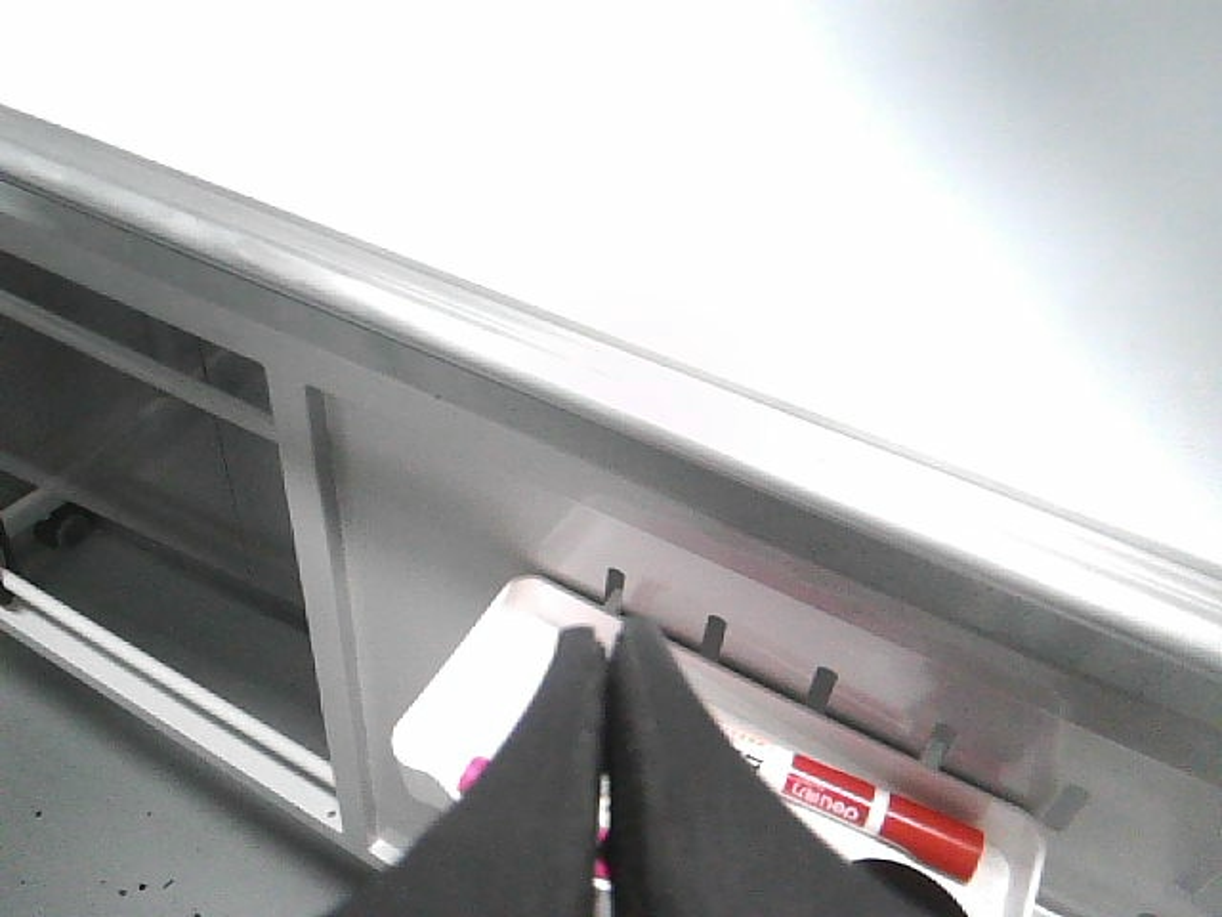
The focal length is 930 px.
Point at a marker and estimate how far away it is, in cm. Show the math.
Pixel: (936, 839)
Edges: (838, 821), (857, 777)
Apparent span = sqrt((857 - 838)**2 + (821 - 777)**2) = 48 px
Real span ~ 1.6 cm
Distance = focal length * real span / apparent span = 930 * 1.6 / 48 = 31.0 cm
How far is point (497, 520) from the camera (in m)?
0.347
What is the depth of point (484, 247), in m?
0.241
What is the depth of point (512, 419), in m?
0.253
